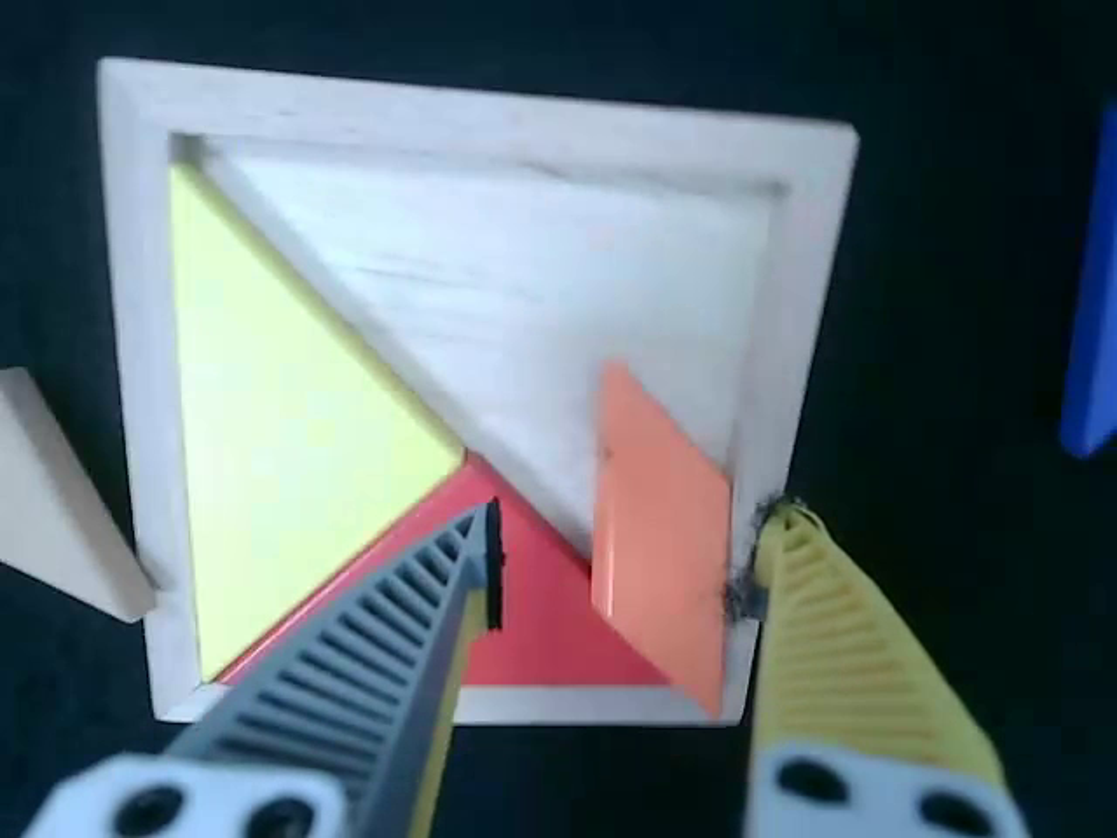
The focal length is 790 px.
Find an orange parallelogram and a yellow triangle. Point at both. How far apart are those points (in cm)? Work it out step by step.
Orange parallelogram: pixel (664, 526), depth ~ 14.9 cm
Yellow triangle: pixel (281, 402), depth ~ 13.8 cm
Difference across the image ~ 7.2 cm
Depth difference = 14.9 - 13.8 = 1.1 cm
Distance = sqrt(difference across the image**2 + depth difference**2) = sqrt(7.2**2 + 1.1**2) = 7.3 cm
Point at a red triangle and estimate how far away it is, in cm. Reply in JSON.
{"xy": [559, 631], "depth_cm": 15.4}
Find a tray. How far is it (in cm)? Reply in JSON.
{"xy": [491, 123], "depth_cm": 12.7}
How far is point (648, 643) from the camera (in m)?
0.155
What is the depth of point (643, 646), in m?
0.155
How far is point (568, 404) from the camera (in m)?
0.143
